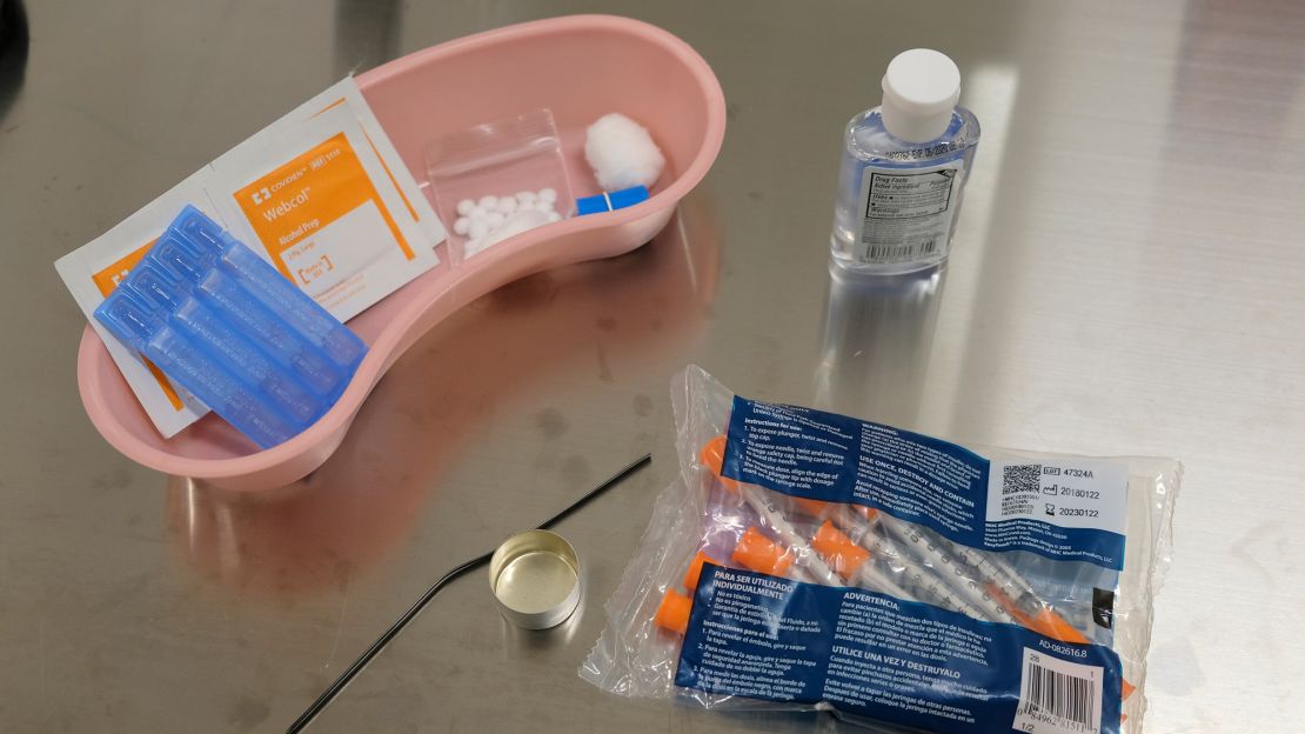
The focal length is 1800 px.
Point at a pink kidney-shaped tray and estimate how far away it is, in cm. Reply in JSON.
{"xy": [422, 115], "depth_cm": 58.6}
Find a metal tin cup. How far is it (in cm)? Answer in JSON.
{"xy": [535, 579], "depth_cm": 51.0}
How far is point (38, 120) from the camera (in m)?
0.61
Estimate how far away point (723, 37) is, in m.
0.62
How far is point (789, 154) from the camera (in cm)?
59.7
